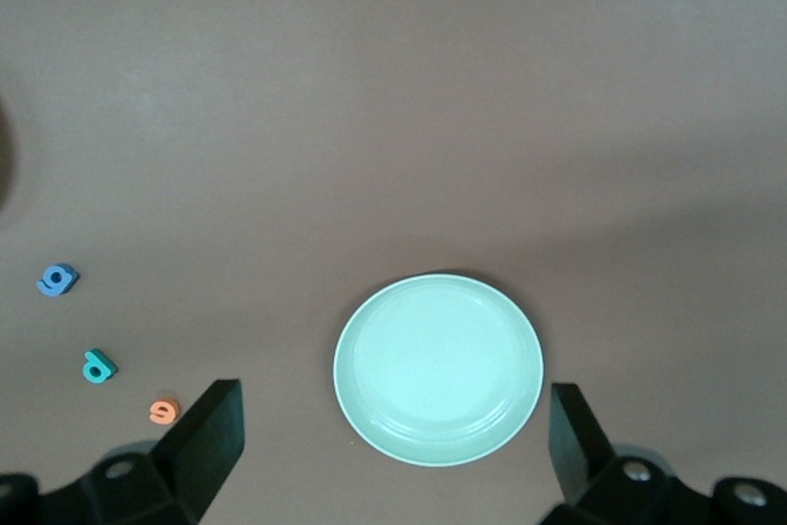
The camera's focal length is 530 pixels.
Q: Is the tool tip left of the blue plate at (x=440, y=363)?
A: Yep.
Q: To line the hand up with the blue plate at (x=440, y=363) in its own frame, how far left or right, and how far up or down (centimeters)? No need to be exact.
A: Go 2 cm right and 14 cm down.
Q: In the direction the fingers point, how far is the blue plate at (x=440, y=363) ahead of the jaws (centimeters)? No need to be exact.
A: 34 cm in the pointing direction.
